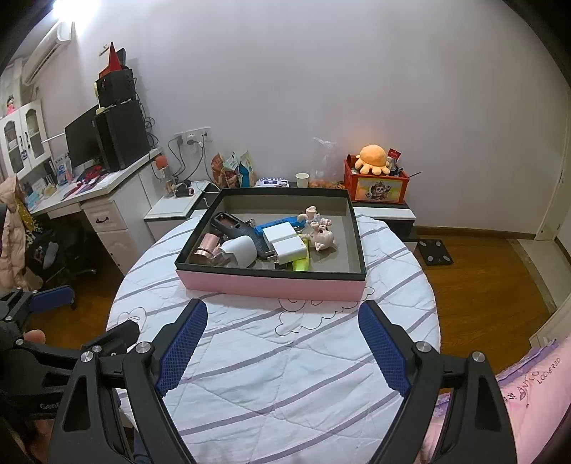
(1) For the blue bar at pixel (277, 223) and the copper cylinder at pixel (207, 248), which is farther from the camera?
Solution: The blue bar.
(2) Need the closer of point (367, 280) and the orange plush at pixel (373, 157) to the camera.
Solution: Point (367, 280).
(3) camera to the red box at pixel (378, 186) distance pls
Write numbers in words.
Solution: One hundred three centimetres.
(4) Compute the depth of the desk at pixel (104, 193) in camera coordinates. Write numbers in words.
Solution: Seventy-nine centimetres.
(5) Let me know how far beyond the pink-sided tray box at pixel (271, 286) the pale figurine at pixel (323, 236) sits along the viewing direction. Write numbers in words.
Solution: Six centimetres.
(6) How far off is point (329, 236) from whoever took this picture? Write numbers in words.
Solution: Thirty-seven centimetres.
